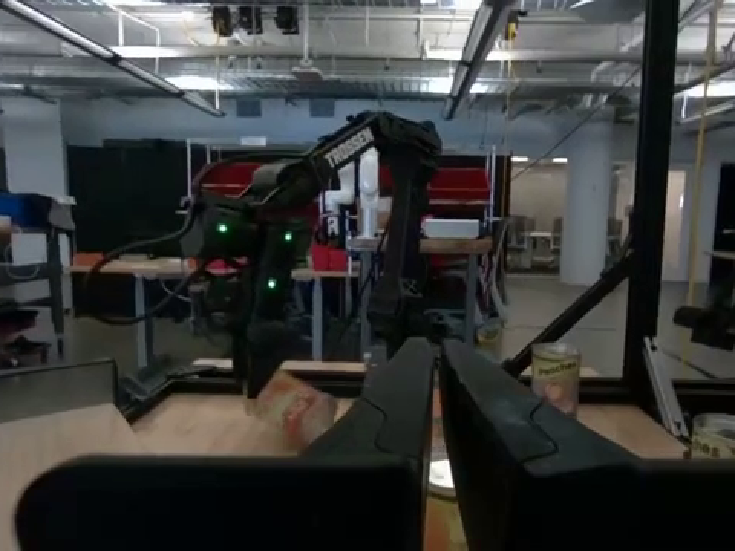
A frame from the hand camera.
* **left-right and up-down from the gripper's centerline to the can at pixel (729, 436):** 27.9 centimetres right / 22.1 centimetres down
* **gripper advance to level with the can at pixel (729, 436):** 26.3 centimetres
